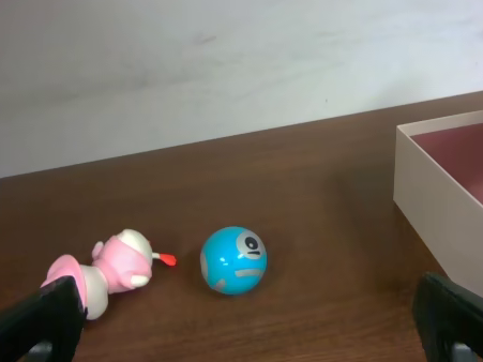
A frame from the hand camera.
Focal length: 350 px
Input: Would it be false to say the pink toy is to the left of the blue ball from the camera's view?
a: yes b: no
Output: b: no
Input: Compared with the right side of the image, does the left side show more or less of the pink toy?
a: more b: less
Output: a: more
